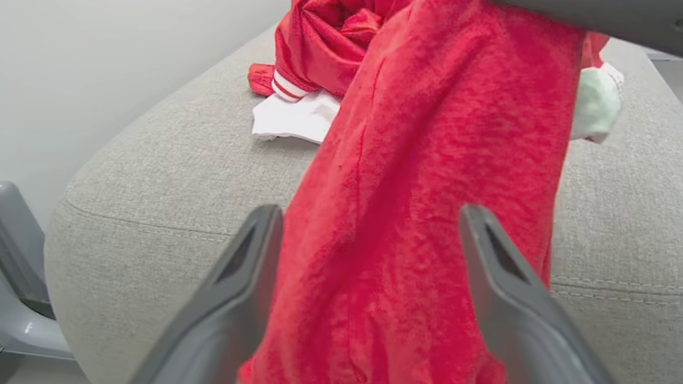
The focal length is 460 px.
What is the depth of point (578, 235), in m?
0.27
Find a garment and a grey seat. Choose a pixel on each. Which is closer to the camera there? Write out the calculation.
Garment: pixel (450, 130), depth ≈ 17.9 cm
Grey seat: pixel (669, 292), depth ≈ 25.3 cm
Compare the depths: 17.9 < 25.3
Closer: garment
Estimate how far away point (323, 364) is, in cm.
20.1
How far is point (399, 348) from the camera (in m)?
0.19
